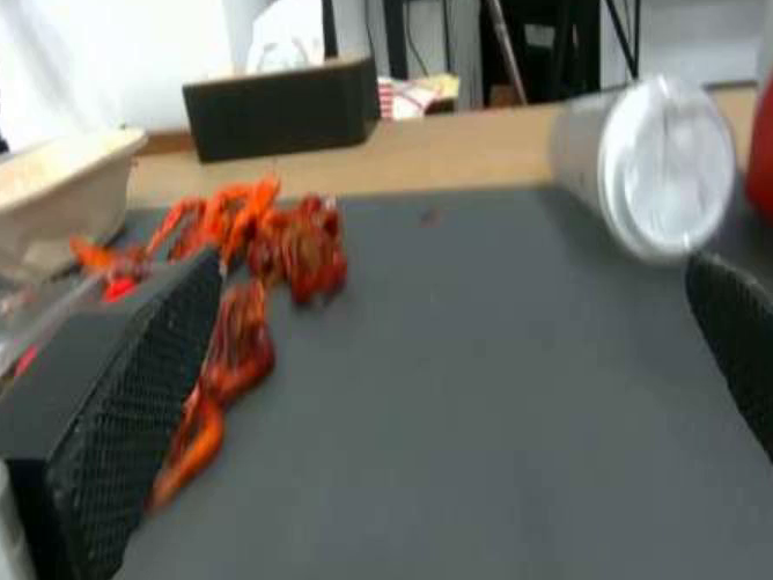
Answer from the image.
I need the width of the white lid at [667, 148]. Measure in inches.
about 3.3 inches

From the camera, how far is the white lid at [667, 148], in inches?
about 13.6 inches

